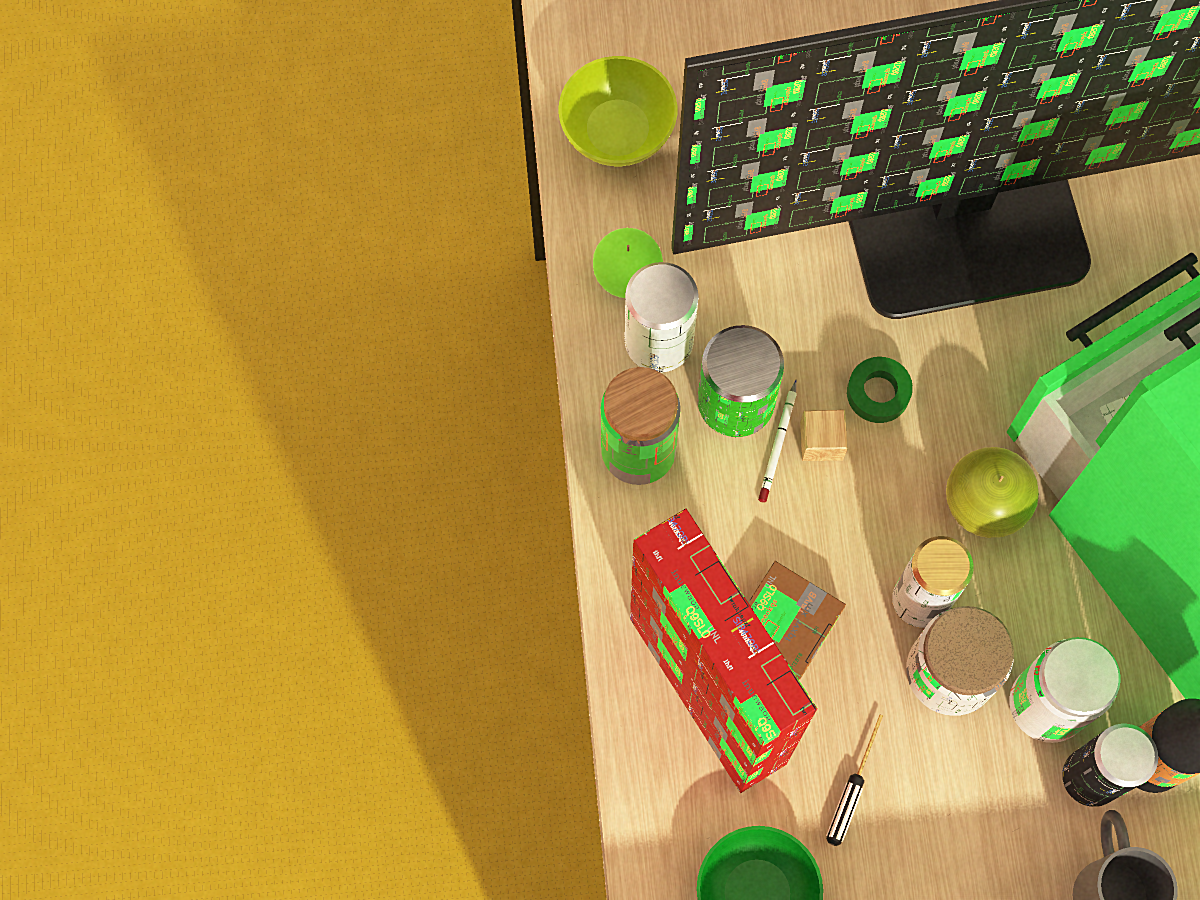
What depth would a depth sensor at the camera report for the jar at x=960, y=660? about 172 centimetres
Distance, the jar at x=960, y=660 to the can at x=739, y=380? about 31 centimetres
How far does the camera sit from pixel x=975, y=794? about 179 centimetres
I need the actual distance from the screwdriver at x=849, y=799 to pixel x=1160, y=273, not the on-screen one. about 56 centimetres
